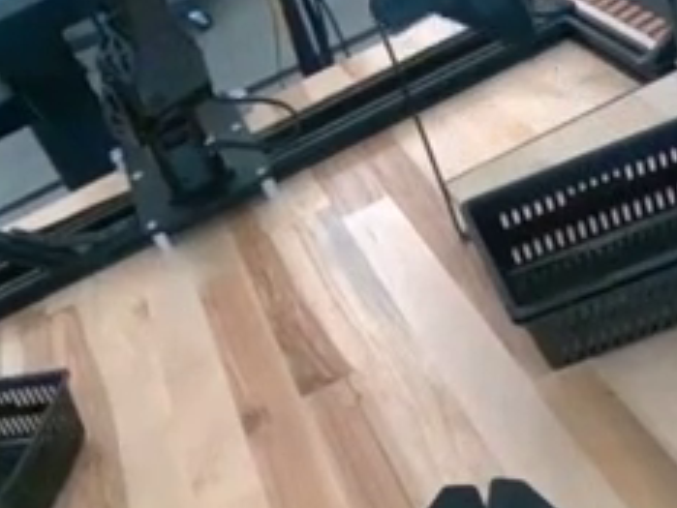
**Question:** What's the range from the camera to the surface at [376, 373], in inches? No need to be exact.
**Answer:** 24

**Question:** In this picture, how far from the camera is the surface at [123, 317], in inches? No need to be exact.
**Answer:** 31

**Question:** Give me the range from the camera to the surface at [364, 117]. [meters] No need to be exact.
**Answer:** 0.88

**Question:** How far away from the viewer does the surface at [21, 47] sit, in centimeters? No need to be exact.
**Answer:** 120

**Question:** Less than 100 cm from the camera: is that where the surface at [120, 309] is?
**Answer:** Yes.

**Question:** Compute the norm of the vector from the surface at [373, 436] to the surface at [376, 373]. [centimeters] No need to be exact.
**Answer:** 6

